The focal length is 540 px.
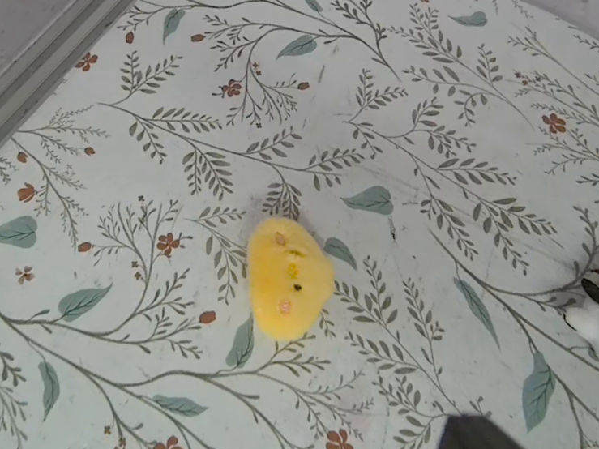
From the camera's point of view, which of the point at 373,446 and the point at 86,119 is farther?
the point at 86,119

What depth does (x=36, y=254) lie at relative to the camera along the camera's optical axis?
31.1 cm

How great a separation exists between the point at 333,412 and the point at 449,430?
22.4 cm

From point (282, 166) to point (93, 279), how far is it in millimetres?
135

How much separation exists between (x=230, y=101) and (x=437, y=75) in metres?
0.150

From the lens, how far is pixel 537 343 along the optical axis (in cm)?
34.8

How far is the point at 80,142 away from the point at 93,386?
0.467 ft

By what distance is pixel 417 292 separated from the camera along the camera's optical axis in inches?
13.58

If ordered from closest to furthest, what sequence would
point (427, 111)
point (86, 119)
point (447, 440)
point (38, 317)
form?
point (447, 440), point (38, 317), point (86, 119), point (427, 111)

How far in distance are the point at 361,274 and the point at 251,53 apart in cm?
16.3

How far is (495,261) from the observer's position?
1.182 ft

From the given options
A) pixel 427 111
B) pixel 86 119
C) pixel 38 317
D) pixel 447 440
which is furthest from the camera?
pixel 427 111

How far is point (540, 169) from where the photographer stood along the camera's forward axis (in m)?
0.387

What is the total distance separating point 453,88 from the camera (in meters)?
0.398

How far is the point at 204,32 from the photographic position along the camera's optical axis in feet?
1.254

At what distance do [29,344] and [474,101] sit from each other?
0.323 m

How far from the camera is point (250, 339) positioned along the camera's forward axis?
0.319 m

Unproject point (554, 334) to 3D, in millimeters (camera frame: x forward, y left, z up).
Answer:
(352, -140, -55)

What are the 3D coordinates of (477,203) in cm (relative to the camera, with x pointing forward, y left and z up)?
(37.1, -10.8, 1.5)

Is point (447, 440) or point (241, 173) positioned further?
point (241, 173)

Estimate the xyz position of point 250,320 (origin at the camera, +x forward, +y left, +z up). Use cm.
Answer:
(32.2, 3.2, -5.0)

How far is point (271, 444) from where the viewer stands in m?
0.305

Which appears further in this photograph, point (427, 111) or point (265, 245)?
point (427, 111)
